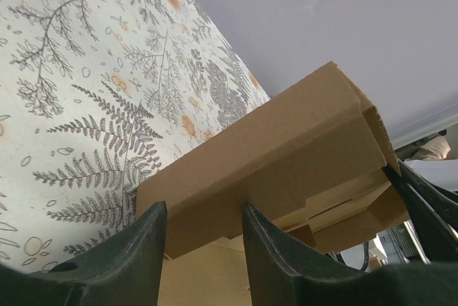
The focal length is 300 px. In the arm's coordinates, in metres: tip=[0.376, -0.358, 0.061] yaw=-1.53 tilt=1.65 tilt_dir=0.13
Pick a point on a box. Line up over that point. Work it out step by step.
Box: pixel (296, 160)
Where the gripper would land: (205, 208)
Error right in the picture ≈ 0.003 m
Error up in the picture ≈ 0.002 m
Picture right, in the arm's axes = (cos(yaw), sin(yaw)) = (cos(-1.53), sin(-1.53)) = (0.041, -0.999)
Picture up, in the arm's axes = (-sin(yaw), cos(yaw)) = (0.999, 0.041)
Move = error right × picture right + error up × picture up = 0.003 × (0.041, -0.999) + 0.002 × (0.999, 0.041) = (0.002, -0.003) m
Target = tip + move = (0.376, -0.358) + (0.002, -0.003) = (0.378, -0.361) m
Distance to move = √(0.002² + (-0.003)²) = 0.004 m
Lined up already (within 0.02 m)? 0.004 < 0.02, so yes
